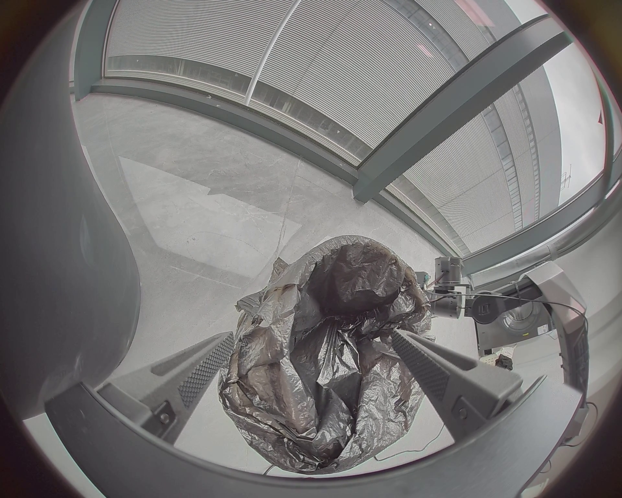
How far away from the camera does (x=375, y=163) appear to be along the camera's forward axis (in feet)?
2.014

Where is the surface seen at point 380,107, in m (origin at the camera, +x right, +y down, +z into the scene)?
(0.251, -0.519, 0.471)

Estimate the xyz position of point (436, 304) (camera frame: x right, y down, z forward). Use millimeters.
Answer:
(248, 110, 278)

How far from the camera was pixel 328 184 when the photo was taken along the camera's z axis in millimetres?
638

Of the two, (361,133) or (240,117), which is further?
(361,133)

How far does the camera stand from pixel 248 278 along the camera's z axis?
0.341 metres

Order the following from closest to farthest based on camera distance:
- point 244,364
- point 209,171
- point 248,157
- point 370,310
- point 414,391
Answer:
1. point 244,364
2. point 414,391
3. point 370,310
4. point 209,171
5. point 248,157

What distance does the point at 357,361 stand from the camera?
228mm

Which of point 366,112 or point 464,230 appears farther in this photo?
point 464,230

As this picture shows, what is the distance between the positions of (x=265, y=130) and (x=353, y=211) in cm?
46.5

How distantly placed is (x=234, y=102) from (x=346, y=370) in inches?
34.40

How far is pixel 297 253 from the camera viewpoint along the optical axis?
0.435 m

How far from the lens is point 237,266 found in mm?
339

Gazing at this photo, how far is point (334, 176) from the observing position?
2.261 feet

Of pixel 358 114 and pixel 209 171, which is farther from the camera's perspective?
pixel 358 114

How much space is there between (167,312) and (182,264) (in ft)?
0.314

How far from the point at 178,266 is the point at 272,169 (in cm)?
40.4

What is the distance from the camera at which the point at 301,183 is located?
0.560 metres

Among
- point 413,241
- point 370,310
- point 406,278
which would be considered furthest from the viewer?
point 413,241

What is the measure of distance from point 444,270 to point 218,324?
45.1 cm

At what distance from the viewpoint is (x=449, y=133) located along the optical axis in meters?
0.373

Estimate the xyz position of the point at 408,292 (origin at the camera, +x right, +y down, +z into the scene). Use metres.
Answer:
(0.139, 0.061, 0.215)

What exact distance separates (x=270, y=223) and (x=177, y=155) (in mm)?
337
